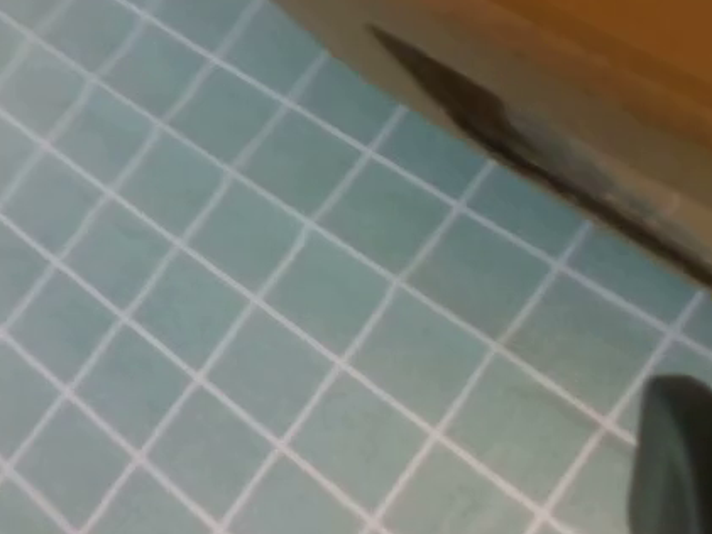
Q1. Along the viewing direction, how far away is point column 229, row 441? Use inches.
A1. 16.3 inches or so.

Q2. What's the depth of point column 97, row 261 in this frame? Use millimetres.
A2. About 462 millimetres from the camera.

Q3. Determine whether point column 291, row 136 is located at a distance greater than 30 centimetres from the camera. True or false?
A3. true

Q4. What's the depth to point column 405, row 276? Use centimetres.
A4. Approximately 41.5 centimetres.

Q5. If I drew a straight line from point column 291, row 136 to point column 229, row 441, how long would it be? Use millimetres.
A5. About 138 millimetres, straight-line.

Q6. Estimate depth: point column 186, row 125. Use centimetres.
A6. 47.4 centimetres, roughly.

